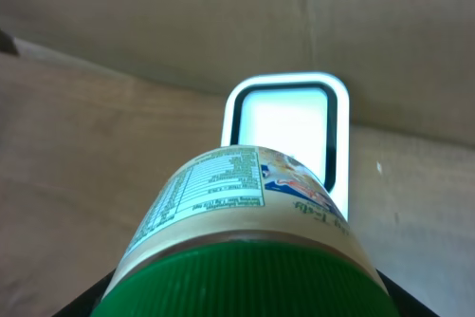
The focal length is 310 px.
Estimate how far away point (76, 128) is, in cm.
38.4
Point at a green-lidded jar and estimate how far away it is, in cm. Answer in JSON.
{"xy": [245, 269], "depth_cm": 5.6}
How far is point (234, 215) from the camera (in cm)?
7.0
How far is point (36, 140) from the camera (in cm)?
39.2
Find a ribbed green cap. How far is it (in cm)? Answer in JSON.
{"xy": [232, 290], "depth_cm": 5.2}
